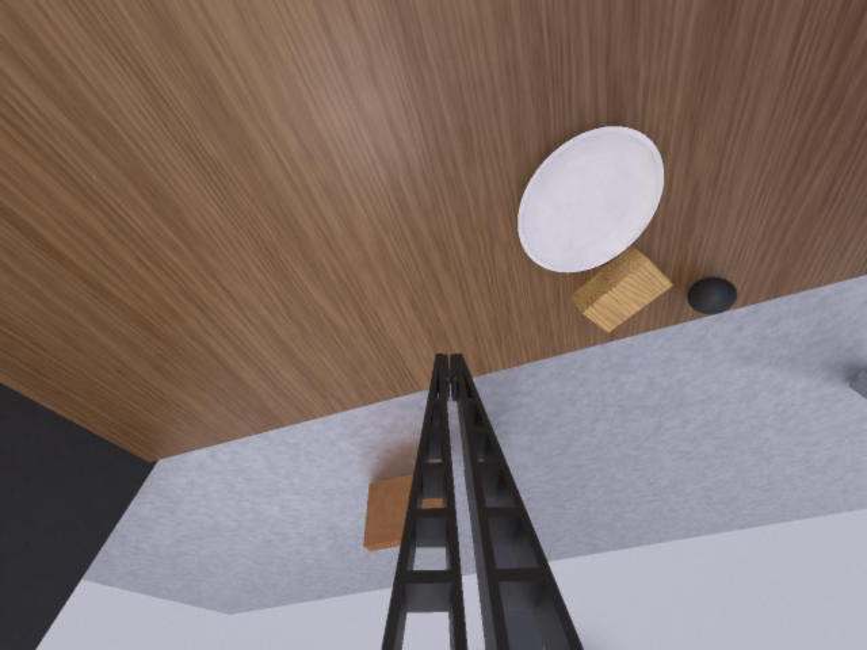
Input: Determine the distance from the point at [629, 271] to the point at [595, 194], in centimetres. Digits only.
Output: 8.7
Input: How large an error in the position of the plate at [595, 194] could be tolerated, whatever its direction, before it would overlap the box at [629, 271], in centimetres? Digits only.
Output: 1.0
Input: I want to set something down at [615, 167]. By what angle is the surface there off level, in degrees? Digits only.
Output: 0
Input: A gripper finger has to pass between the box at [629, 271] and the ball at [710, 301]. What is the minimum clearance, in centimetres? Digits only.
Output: 4.8
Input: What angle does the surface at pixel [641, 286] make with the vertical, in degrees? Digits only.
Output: 90
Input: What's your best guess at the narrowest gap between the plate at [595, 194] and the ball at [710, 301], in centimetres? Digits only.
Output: 10.8
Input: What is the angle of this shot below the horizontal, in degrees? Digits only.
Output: 51
